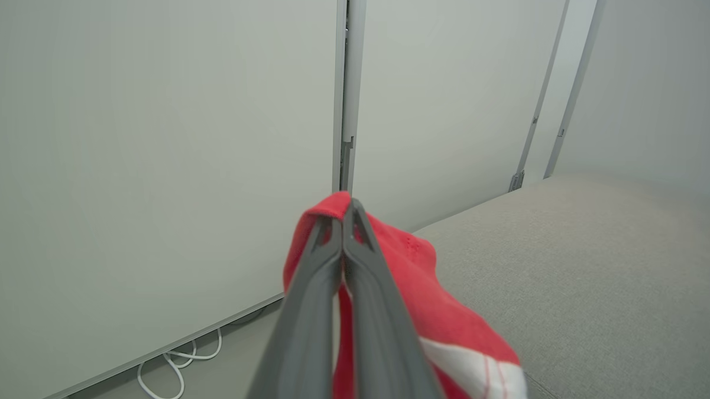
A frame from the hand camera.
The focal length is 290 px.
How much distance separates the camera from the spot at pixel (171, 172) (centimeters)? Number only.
53.0
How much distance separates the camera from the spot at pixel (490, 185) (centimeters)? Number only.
135.9
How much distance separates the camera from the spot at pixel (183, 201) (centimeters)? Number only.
56.4
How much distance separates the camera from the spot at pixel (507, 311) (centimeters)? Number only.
44.3
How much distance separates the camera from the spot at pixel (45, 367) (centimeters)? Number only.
51.2
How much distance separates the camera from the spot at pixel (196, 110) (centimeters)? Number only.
51.7
